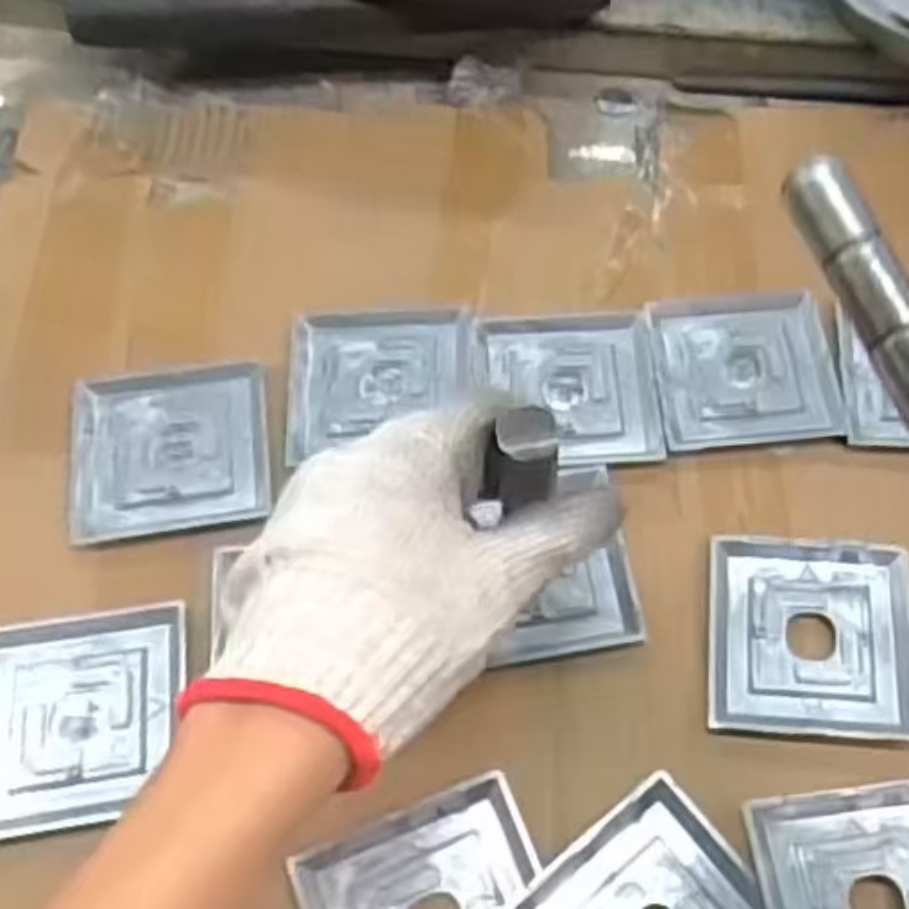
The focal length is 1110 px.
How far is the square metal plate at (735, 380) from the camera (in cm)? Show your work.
Endpoints: (657, 378), (833, 361)
True size ~ 9.1 cm
Size in pixels = sqrt((833 - 657)**2 + (378 - 361)**2) = 177 px
Depth = focal length * true size / size in pixels = 1110 * 9.1 / 177 = 57.1 cm
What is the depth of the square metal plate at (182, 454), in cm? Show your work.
Endpoints: (68, 454), (270, 454)
True size ~ 9.6 cm
Size in pixels = 270 - 68 = 202 px
Depth = focal length * true size / size in pixels = 1110 * 9.6 / 202 = 52.8 cm
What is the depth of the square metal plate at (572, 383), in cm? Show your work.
Endpoints: (485, 378), (655, 378)
True size ~ 8.6 cm
Size in pixels = 655 - 485 = 170 px
Depth = focal length * true size / size in pixels = 1110 * 8.6 / 170 = 56.2 cm
